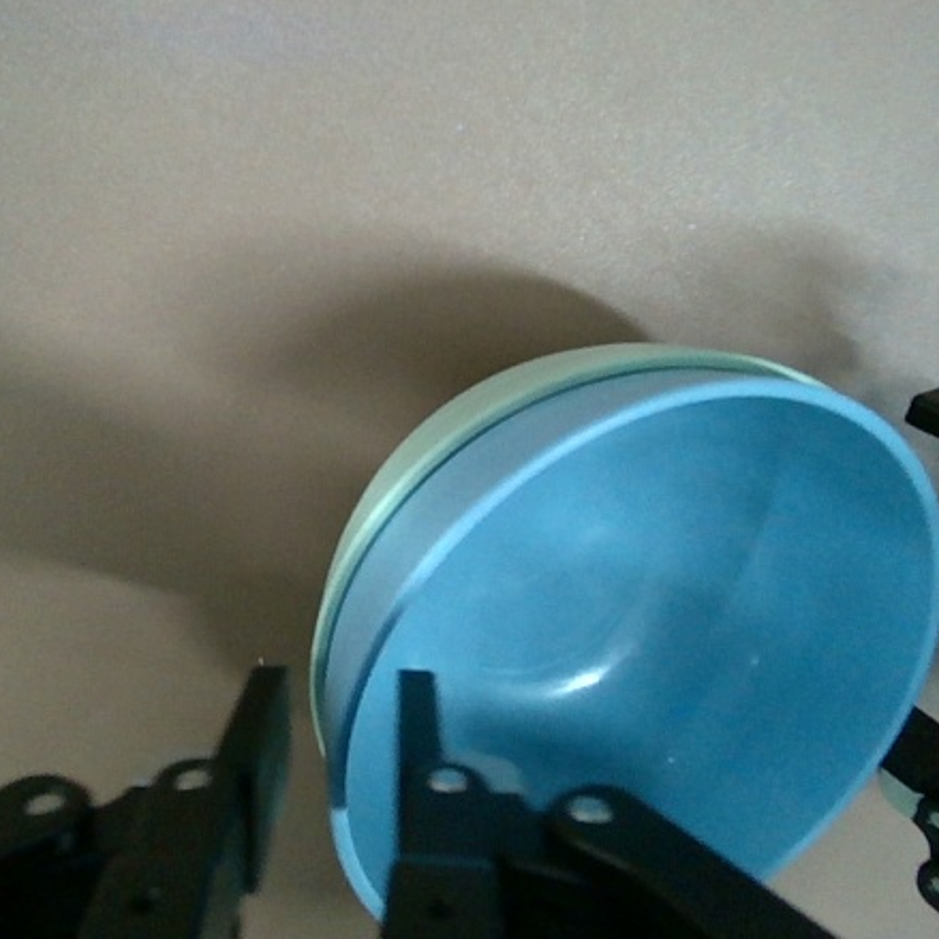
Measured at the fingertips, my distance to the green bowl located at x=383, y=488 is 2 in.
